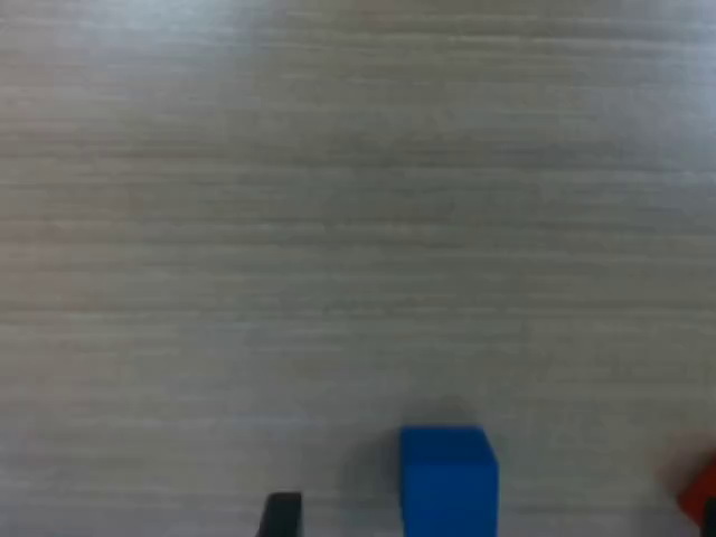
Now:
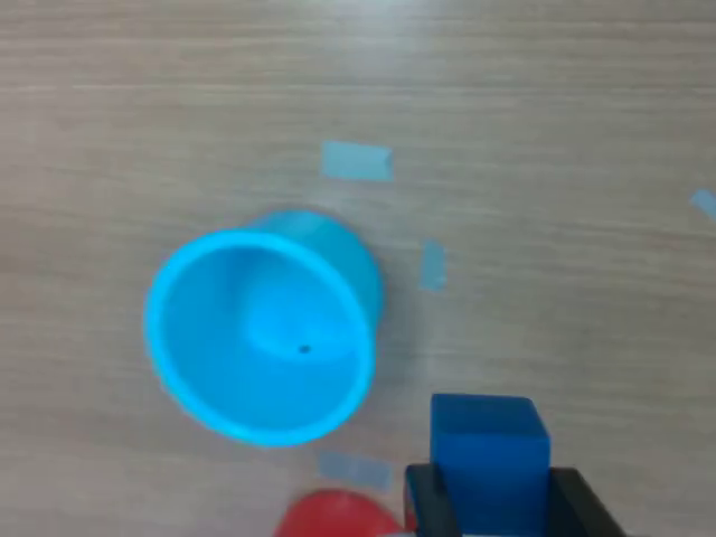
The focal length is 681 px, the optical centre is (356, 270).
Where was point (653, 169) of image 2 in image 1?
[363, 415]
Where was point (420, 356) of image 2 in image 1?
out of view
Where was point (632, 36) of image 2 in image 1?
[310, 243]
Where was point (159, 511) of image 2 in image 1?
out of view
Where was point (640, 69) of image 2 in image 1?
[327, 286]
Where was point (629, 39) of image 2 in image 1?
[307, 248]
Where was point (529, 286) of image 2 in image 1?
out of view
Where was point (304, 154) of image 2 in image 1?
out of view
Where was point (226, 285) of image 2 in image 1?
out of view
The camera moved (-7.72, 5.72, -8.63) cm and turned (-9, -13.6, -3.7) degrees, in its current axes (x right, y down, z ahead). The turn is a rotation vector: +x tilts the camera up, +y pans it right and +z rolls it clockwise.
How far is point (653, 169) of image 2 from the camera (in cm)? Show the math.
In image 1: (363, 415)
Lens distortion: small
Without the rotation = (363, 415) rotated by (9, 13.6, 3.7) degrees = (520, 314)
Disparity in y = 314 - 169 = 145 px
Pixels from centre = 314 - 270 = 44 px
Depth = (focal length · move down - pixels from centre · move ahead) / disparity = (681 · 5.72 - 44 · (-8.63)) / 145 = (3895.32 - (-379.72)) / 145 = 4275.04 / 145 = 29.5 cm
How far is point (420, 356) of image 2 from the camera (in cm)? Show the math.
In image 1: out of view, so can't triangulate
Depth by eye ≈ 35.4 cm
